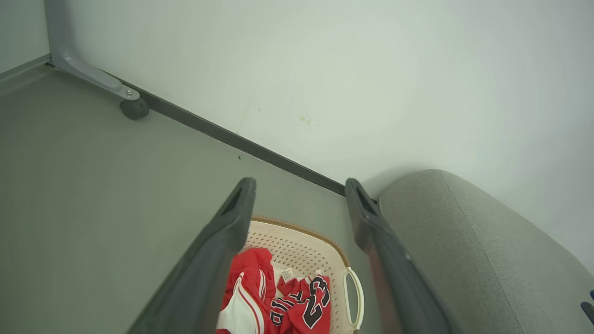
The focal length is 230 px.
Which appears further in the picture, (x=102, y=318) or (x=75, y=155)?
(x=75, y=155)

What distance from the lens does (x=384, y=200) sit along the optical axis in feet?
2.427

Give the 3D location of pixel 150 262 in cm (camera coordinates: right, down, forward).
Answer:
(-28.7, 16.2, 41.9)

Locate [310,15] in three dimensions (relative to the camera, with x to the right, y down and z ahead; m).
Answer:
(0.021, -0.344, 0.467)

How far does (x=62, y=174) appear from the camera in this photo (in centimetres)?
42.4

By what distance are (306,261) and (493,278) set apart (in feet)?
1.258

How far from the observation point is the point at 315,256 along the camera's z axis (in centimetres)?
52.6

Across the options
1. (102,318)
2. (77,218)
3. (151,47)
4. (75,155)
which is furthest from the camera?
(151,47)

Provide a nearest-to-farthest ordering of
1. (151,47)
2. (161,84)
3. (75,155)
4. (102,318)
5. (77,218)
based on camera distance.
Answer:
(102,318)
(77,218)
(75,155)
(151,47)
(161,84)

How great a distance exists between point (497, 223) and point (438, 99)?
34.2 centimetres

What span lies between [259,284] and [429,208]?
0.470 metres

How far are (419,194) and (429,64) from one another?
0.338 metres

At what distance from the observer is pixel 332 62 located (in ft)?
1.741

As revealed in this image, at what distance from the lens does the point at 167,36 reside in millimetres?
506

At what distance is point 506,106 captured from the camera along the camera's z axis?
0.568 metres

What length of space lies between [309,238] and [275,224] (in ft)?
0.283

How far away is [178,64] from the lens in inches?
21.70

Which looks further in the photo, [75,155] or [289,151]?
[289,151]

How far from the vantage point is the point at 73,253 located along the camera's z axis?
0.364 metres

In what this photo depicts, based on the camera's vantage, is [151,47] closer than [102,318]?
No

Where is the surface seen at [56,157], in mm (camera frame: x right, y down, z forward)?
(-502, -41, 434)

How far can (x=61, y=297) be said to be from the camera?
1.060 ft

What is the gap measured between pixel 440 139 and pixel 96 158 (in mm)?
883
